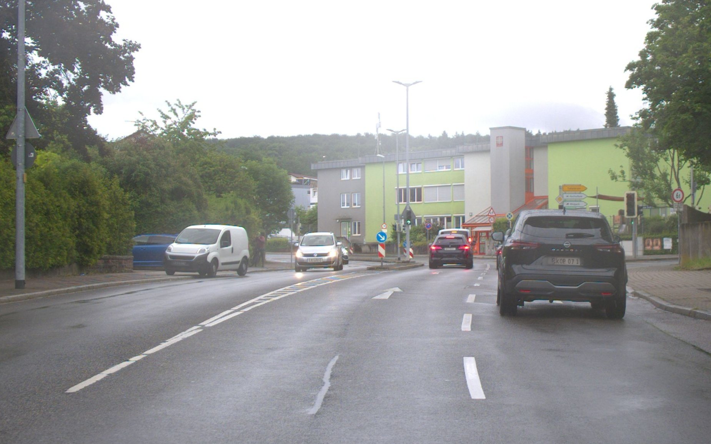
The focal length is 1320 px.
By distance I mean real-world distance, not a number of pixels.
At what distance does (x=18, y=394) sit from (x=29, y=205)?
711 inches

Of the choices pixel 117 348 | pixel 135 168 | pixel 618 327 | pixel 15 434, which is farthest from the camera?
pixel 135 168

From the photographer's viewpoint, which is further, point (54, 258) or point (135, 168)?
point (135, 168)

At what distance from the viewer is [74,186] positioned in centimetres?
3701

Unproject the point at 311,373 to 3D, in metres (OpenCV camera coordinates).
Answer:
(-0.40, 1.37, 11.99)

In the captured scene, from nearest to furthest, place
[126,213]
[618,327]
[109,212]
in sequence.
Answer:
1. [618,327]
2. [109,212]
3. [126,213]

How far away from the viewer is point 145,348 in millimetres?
14285

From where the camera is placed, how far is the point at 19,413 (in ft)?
32.1

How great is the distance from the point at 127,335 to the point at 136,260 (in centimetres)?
2834

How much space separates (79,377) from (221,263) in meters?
31.0

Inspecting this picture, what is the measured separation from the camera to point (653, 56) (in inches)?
1867

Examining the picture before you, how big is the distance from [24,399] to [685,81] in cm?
4095

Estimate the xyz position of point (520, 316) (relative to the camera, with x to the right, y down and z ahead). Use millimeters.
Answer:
(2316, 1319, 18500)

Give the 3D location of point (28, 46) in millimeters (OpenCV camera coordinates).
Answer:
(-8614, -4585, 34711)

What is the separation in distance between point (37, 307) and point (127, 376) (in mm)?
11361

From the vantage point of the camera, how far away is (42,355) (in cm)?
1395

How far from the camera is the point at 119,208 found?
39695mm

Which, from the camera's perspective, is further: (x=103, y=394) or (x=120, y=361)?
(x=120, y=361)

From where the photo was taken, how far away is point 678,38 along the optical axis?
4930 cm

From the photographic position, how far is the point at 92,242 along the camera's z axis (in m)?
38.8

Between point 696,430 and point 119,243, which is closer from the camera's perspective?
point 696,430

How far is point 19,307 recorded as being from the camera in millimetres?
22847

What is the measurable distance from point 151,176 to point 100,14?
15.0m
